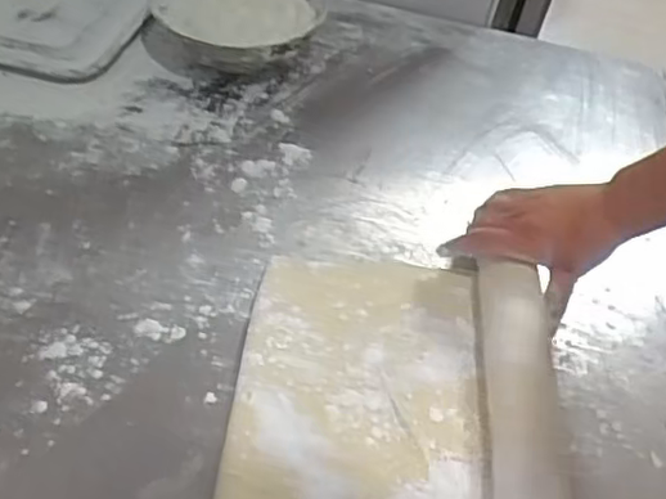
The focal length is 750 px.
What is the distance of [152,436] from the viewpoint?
52.4 cm

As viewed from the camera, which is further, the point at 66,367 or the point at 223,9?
the point at 223,9

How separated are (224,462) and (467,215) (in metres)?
0.335

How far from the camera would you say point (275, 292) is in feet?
2.039

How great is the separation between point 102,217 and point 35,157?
4.48 inches

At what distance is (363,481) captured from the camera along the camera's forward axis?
1.694 ft

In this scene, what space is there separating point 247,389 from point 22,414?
159mm

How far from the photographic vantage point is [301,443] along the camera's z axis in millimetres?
529

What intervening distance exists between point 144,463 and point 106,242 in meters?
0.217

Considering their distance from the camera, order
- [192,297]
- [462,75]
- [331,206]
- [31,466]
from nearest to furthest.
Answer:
[31,466]
[192,297]
[331,206]
[462,75]

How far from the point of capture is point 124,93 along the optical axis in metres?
0.803

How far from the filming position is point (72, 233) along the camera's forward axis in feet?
2.146

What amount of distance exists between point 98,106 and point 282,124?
197mm

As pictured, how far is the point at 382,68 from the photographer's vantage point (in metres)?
0.880

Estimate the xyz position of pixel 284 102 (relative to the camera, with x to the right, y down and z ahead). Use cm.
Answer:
(-5.3, -16.1, 81.5)

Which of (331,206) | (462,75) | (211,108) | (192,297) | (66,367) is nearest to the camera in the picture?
(66,367)

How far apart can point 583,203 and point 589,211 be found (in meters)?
0.013

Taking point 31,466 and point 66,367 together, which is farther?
point 66,367

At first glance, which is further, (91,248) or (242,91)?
(242,91)

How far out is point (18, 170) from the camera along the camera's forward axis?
0.706 m

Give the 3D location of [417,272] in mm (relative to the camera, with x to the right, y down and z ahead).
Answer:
(74, 20, 665)

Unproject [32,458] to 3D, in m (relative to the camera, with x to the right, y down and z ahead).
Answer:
(-0.204, 0.142, 0.508)

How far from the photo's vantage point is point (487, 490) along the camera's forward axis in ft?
1.718
